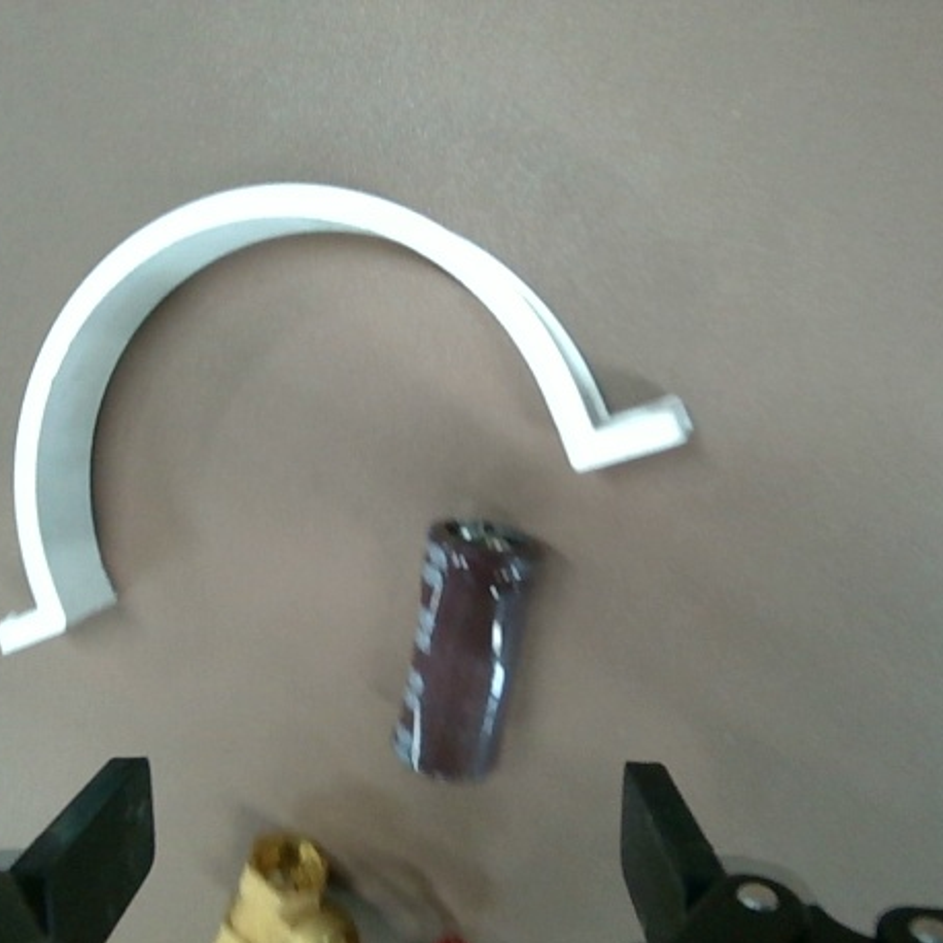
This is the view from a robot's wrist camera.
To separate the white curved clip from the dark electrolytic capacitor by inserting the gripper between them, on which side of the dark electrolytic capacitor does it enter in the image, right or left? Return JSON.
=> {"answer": "left"}
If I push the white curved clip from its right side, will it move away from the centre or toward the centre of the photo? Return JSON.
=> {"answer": "away from the centre"}
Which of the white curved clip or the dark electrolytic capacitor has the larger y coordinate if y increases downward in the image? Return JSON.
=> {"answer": "the dark electrolytic capacitor"}
